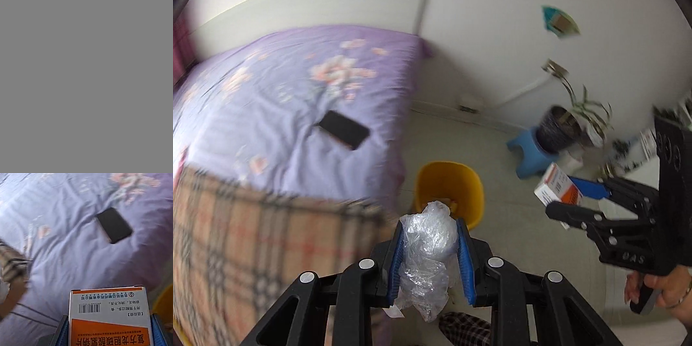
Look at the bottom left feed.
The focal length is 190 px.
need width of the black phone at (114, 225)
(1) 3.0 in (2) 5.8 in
(1) 3.0 in
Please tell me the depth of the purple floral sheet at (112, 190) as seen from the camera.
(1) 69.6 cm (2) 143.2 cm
(1) 69.6 cm
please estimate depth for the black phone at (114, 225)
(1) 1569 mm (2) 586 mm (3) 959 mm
(2) 586 mm
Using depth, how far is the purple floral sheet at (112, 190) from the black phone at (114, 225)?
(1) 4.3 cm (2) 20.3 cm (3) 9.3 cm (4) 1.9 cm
(2) 20.3 cm
